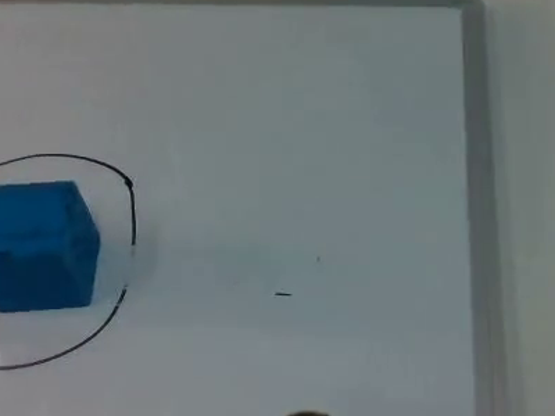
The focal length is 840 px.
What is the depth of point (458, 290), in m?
0.46
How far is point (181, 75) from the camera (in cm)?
58.8
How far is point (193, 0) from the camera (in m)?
0.64
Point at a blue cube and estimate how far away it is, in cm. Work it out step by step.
Position in the image: (32, 244)
Opposite edges: (27, 185), (35, 309)
Span in pixels = √((35 − 27)² + (309 − 185)²) = 124 px
True span ≈ 6.7 cm
Distance = focal length × true span / span in pixels = 840 × 6.7 / 124 = 45.4 cm
